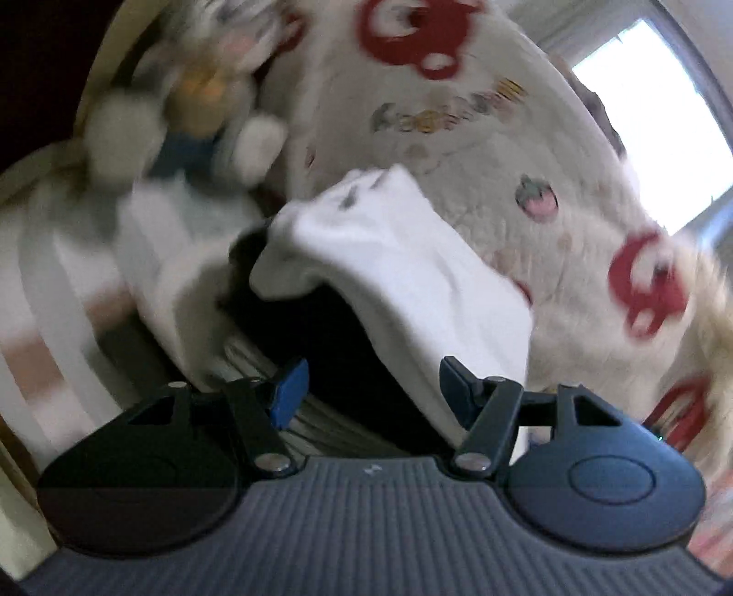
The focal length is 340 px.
Question: Report the depth value at the spot at (642,406).
Options: 1.155 meters | 0.770 meters | 0.514 meters | 0.343 meters
Answer: 0.514 meters

Question: Report the depth value at the spot at (590,378).
Options: 0.562 meters | 0.365 meters
Answer: 0.562 meters

Question: Report the depth value at the spot at (627,100).
Options: 1.652 meters | 1.037 meters | 2.631 meters
Answer: 1.652 meters

Question: Report the depth value at the spot at (393,497).
Options: 0.026 meters | 0.013 meters | 0.052 meters
Answer: 0.052 meters

Question: Report the depth value at the spot at (566,416).
Options: 0.074 meters | 0.161 meters
Answer: 0.074 meters

Question: Report the depth value at the spot at (592,145).
Options: 0.266 meters | 0.446 meters
Answer: 0.446 meters

